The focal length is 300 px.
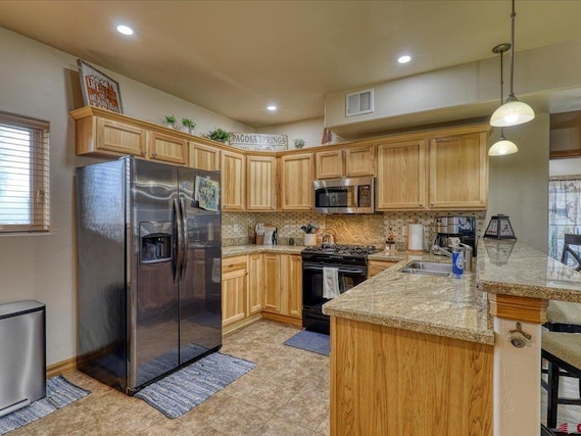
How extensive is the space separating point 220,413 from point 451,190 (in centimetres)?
300

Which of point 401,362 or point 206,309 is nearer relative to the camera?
point 401,362

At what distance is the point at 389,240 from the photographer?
11.9 ft

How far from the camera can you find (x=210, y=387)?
8.11 feet

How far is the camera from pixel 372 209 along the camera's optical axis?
3.61 meters

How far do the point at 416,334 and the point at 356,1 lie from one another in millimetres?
2094

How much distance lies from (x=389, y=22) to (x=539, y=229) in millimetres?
2687

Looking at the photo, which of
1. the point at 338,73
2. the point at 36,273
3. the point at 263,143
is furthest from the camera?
the point at 263,143

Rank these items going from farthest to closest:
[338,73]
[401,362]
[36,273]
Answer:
[338,73] > [36,273] > [401,362]

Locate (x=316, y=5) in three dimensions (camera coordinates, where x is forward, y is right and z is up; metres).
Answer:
(2.07, 0.18, 1.46)

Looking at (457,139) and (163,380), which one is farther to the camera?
(457,139)

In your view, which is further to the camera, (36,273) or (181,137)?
(181,137)

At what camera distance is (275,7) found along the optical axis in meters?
2.10

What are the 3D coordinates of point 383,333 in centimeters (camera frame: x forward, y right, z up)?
(131, 41, -50)

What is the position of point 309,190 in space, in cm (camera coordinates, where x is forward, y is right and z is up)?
(409, 27, 37)

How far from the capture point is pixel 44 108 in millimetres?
2601

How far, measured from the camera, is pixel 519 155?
327 centimetres

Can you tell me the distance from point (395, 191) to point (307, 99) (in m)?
1.56

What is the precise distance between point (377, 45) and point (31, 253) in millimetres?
3357

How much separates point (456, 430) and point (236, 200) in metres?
3.34

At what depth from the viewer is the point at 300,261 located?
147 inches

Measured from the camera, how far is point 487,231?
314 centimetres

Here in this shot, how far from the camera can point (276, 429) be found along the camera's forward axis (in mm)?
1978
